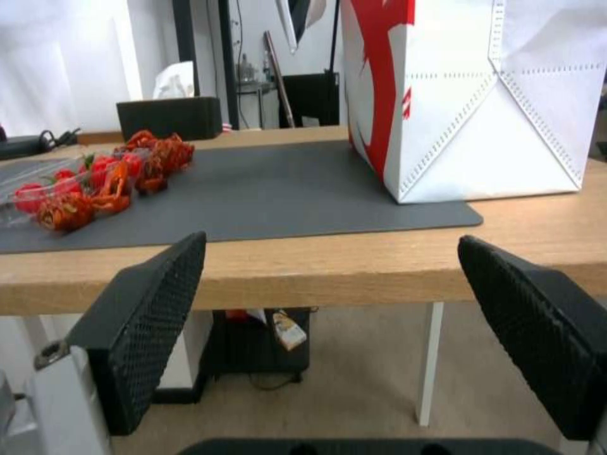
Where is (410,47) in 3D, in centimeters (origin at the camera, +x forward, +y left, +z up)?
(27.7, -9.6, 12.4)

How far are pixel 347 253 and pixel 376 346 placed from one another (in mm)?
1260

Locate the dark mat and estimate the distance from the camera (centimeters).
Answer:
[266,196], 36.8 centimeters

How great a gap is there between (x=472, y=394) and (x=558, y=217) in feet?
3.626

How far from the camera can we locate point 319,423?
1.103 m

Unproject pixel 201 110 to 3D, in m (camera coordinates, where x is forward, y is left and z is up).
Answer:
(0.754, 0.255, 0.218)

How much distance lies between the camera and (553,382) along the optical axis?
0.249ft

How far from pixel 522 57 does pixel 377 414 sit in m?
1.054

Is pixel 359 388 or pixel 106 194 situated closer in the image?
pixel 106 194

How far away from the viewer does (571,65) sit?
0.938 ft

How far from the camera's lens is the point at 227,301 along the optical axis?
0.739ft

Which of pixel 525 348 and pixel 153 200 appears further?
pixel 153 200

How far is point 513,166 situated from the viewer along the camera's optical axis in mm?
309

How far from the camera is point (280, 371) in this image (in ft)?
4.111

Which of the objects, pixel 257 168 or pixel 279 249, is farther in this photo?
pixel 257 168

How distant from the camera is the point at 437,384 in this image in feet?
3.973

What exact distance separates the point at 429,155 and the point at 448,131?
0.024 meters

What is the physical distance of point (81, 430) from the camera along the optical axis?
2.40 inches
